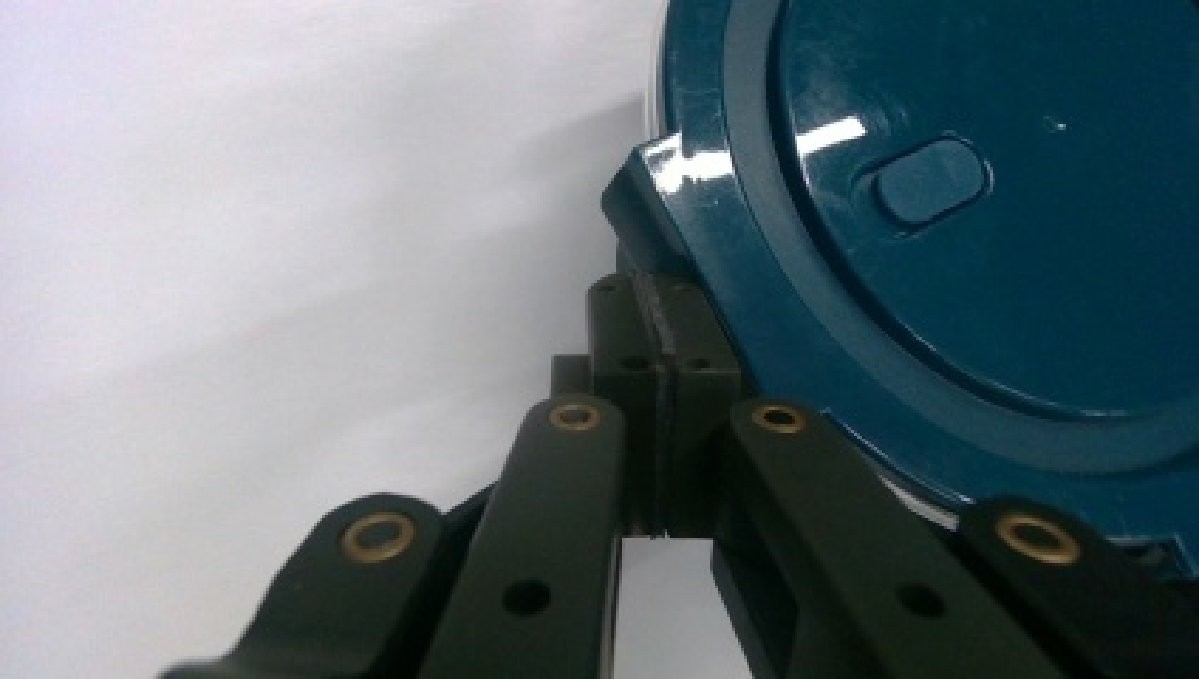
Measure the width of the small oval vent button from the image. approximately 0.012 metres
